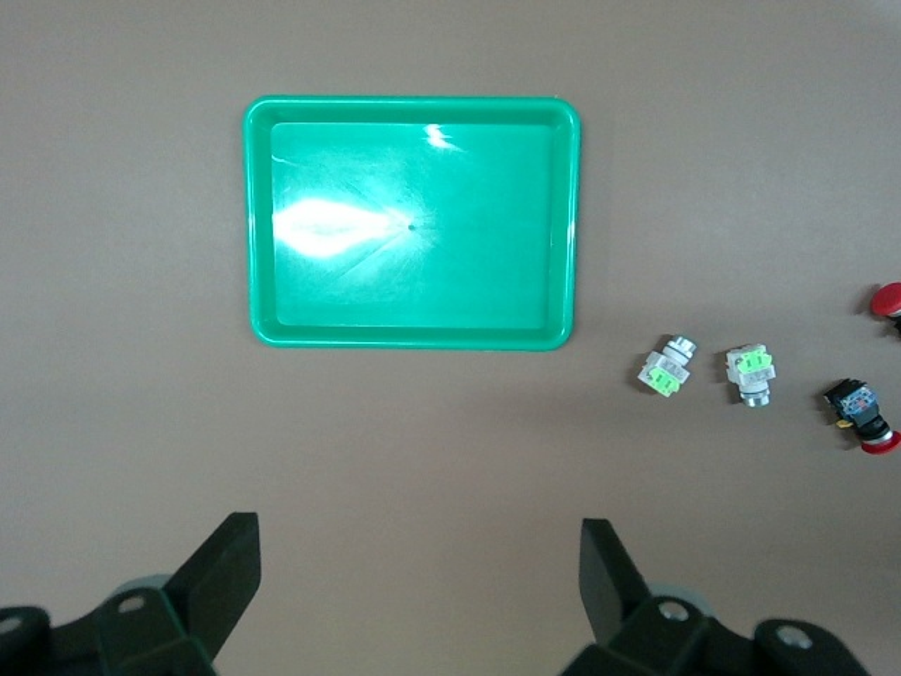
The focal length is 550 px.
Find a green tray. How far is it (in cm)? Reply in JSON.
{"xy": [411, 221], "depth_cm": 57.8}
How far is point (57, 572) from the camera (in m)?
0.640
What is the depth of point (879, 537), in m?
0.630
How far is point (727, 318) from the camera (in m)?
0.593
